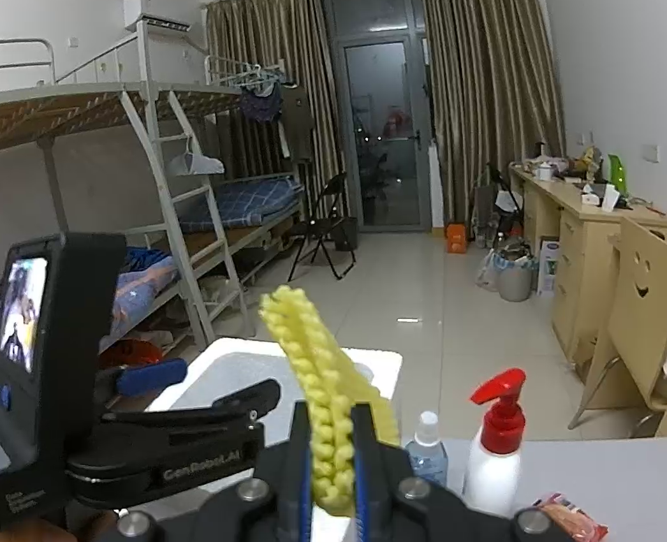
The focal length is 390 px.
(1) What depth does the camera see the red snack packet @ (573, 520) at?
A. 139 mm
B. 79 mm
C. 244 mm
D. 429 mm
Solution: C.
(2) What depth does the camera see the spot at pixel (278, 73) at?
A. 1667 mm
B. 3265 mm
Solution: B.
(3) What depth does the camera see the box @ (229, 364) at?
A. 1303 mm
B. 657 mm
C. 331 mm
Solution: C.
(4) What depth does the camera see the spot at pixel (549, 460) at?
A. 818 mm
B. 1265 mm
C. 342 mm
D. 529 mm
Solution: C.
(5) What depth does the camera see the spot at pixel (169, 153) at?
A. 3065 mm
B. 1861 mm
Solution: B.
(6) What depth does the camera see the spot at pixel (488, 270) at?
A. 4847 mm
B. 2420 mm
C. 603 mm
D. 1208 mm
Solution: B.
